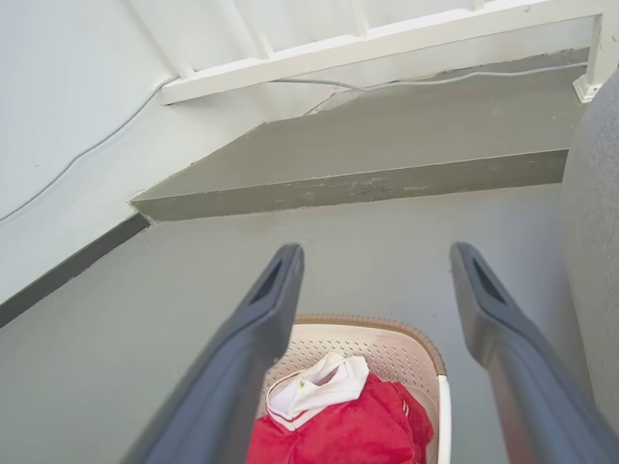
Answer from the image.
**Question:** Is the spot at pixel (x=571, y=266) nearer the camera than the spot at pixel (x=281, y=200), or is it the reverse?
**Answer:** spot at pixel (x=571, y=266)

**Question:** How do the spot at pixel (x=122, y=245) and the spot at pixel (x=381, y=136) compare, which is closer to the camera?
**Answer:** spot at pixel (x=381, y=136)

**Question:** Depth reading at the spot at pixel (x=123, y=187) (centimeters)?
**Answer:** 89.2

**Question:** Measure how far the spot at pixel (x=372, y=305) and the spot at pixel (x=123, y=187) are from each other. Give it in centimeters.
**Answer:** 64.8

